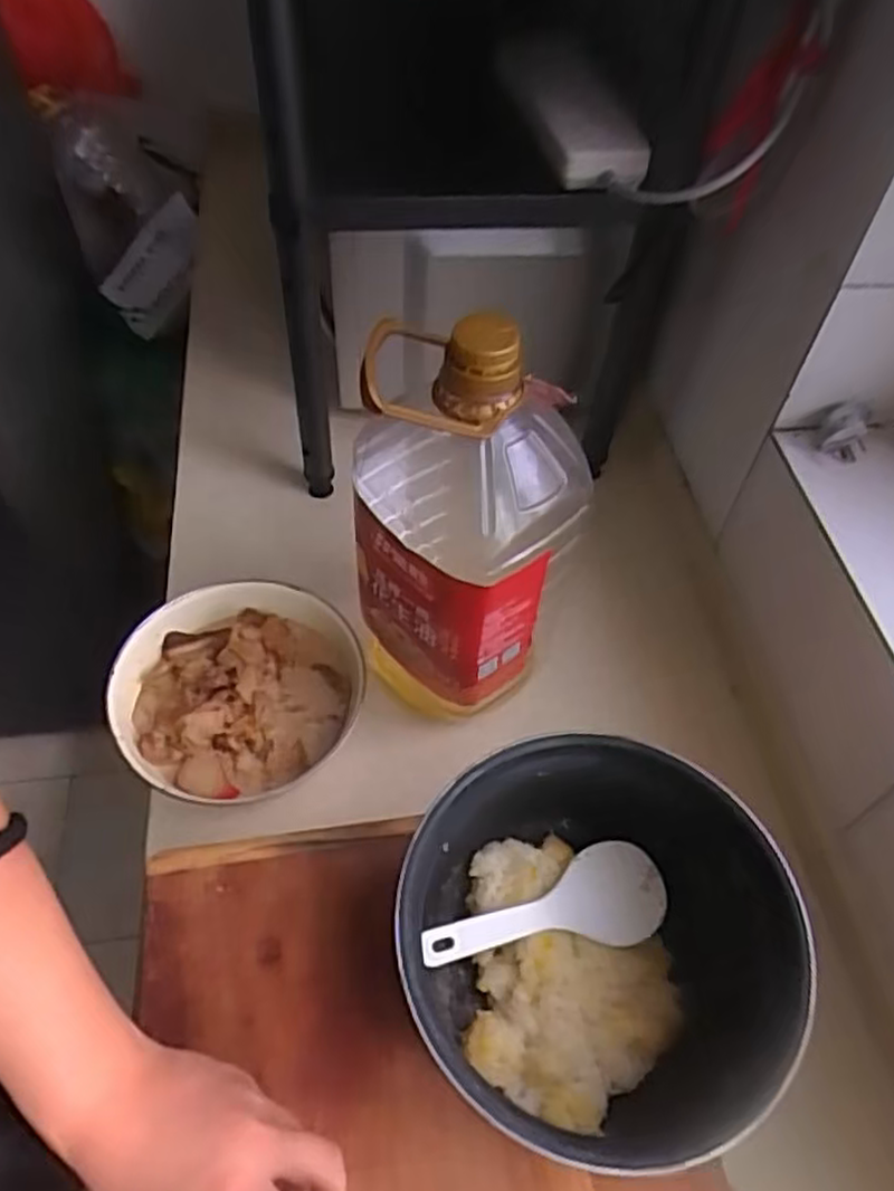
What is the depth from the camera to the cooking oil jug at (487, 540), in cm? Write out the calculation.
Opposite edges: (472, 315), (472, 715)
Actual size parallel to the image plane ≈ 30.8 cm
Size in the image = 715 - 315 = 400 px
Focal length ≈ 800 px
Depth = focal length × actual size / size in the image = 800 × 30.8 / 400 = 61.6 cm
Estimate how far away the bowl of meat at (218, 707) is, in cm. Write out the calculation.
Opposite edges: (106, 689), (365, 689)
Actual size parallel to the image plane ≈ 21.6 cm
Size in the image = 365 - 106 = 259 px
Depth = focal length × actual size / size in the image = 800 × 21.6 / 259 = 66.7 cm
